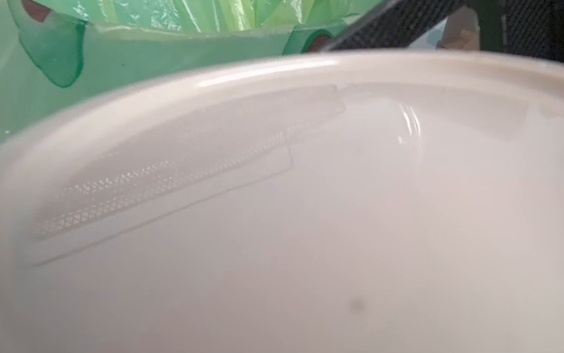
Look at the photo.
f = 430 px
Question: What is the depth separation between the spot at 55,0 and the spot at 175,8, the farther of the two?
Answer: My estimate is 0.044m.

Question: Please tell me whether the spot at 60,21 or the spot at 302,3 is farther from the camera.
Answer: The spot at 302,3 is further.

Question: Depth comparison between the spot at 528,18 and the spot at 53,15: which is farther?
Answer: The spot at 53,15 sits farther back.

